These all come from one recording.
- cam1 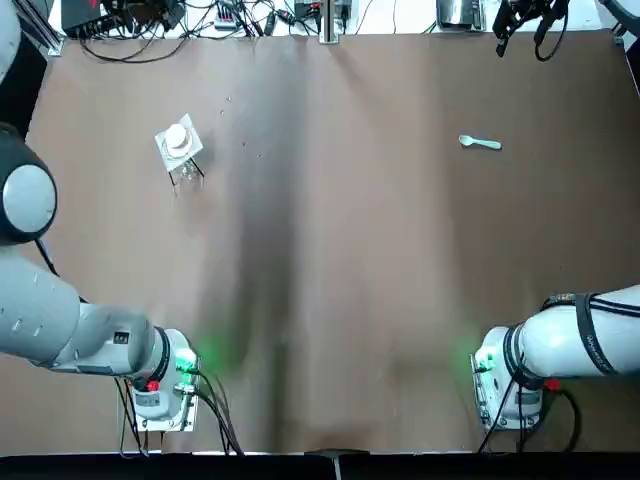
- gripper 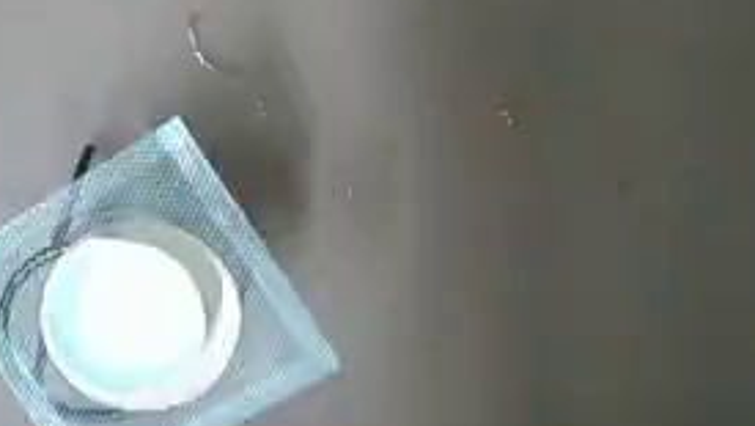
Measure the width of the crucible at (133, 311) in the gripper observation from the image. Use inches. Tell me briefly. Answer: Close to 3.1 inches.
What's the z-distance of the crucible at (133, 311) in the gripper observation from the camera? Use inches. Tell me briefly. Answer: Looks like 16.9 inches.
